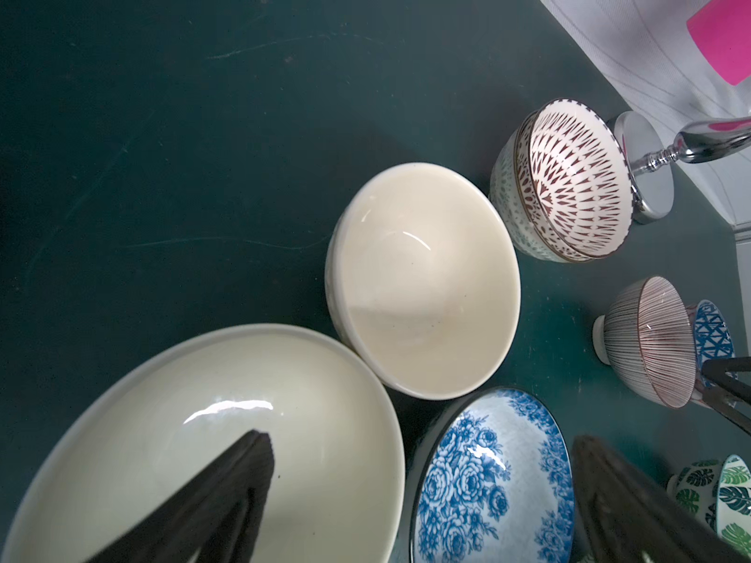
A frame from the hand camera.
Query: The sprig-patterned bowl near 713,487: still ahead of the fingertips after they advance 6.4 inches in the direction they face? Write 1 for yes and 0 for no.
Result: 0
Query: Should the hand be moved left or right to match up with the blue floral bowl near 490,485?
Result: right
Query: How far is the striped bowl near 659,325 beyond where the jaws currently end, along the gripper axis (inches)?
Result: 7.5 inches
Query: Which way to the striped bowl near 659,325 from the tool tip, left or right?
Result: right
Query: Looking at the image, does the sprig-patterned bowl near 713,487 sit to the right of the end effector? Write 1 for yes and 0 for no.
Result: 1
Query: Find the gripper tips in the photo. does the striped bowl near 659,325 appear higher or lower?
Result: higher
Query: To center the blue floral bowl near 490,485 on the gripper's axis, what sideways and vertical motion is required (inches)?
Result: 1.8 inches right, 5.0 inches down
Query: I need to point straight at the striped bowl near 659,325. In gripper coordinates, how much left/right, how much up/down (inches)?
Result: 9.1 inches right, 3.6 inches down
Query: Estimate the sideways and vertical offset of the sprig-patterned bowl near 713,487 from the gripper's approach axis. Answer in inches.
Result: 11.2 inches right, 8.9 inches down
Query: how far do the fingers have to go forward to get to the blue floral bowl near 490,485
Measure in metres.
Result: 0.067 metres
